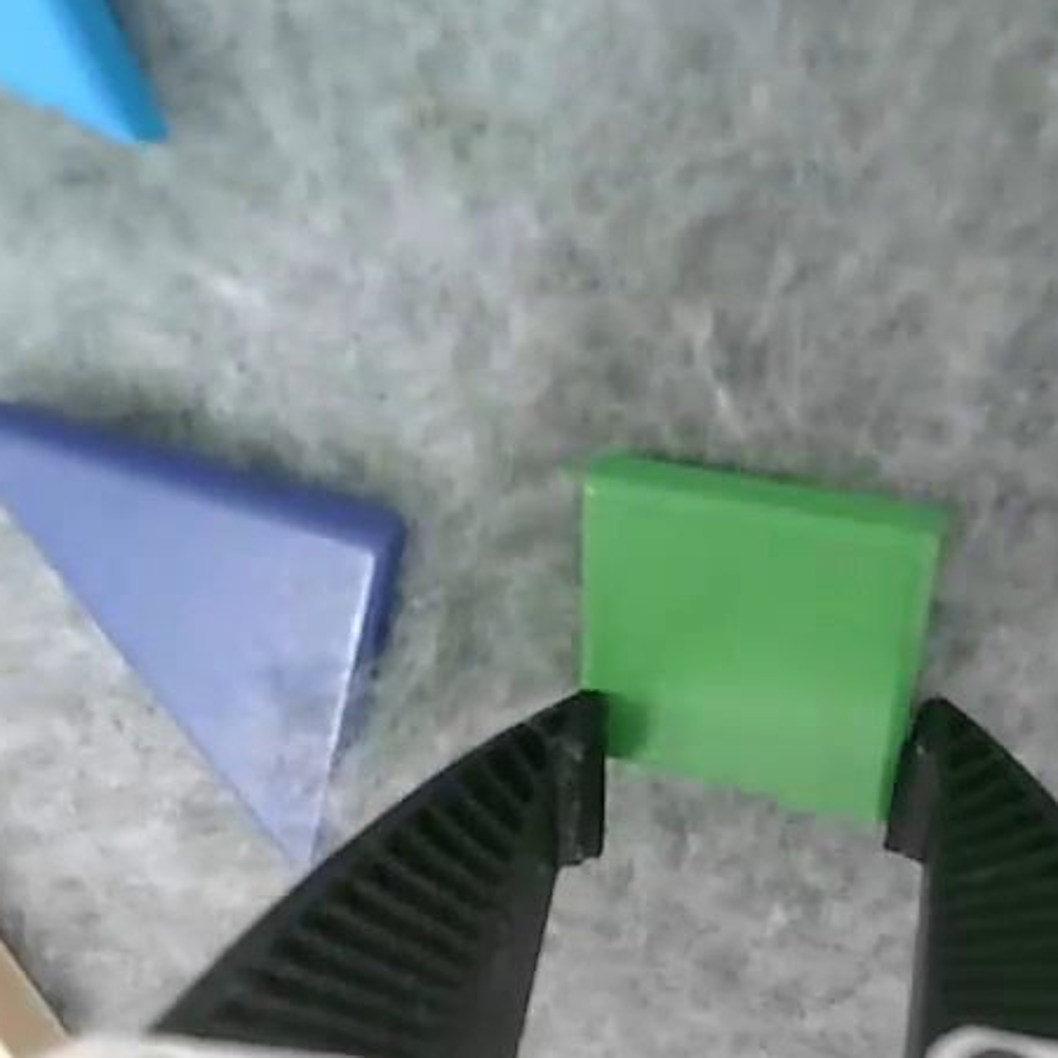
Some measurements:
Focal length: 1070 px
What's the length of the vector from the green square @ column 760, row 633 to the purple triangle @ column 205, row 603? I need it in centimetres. 5.9
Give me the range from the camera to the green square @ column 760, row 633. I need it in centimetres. 10.7
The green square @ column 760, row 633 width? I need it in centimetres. 3.5
